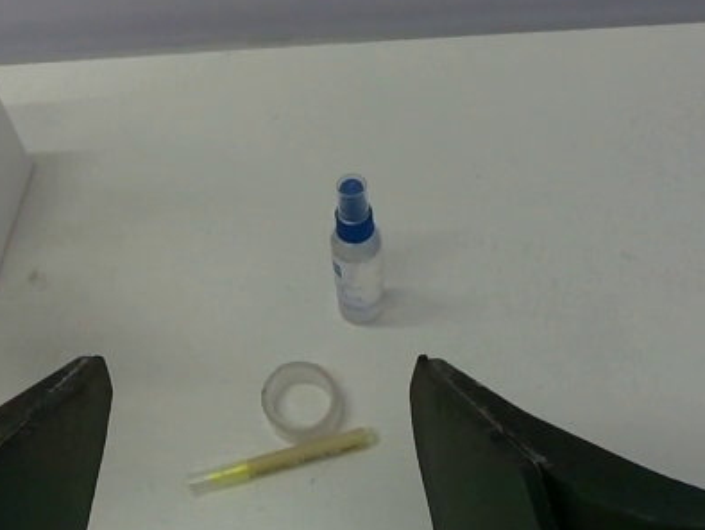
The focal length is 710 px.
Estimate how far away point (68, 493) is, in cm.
12.1
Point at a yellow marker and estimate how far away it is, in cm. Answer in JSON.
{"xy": [330, 446], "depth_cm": 43.8}
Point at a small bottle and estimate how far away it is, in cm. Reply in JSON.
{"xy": [358, 264], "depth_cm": 42.8}
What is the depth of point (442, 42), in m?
0.629
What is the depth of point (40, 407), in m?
0.111
